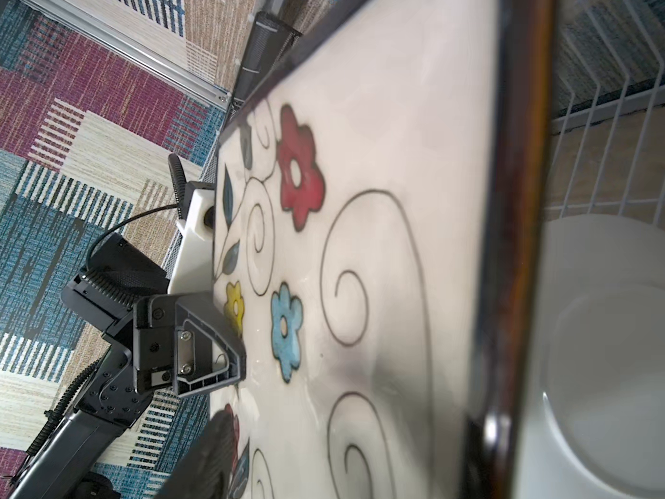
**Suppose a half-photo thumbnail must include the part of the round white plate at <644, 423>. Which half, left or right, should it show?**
right

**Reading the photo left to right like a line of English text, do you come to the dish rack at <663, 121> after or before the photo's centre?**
after

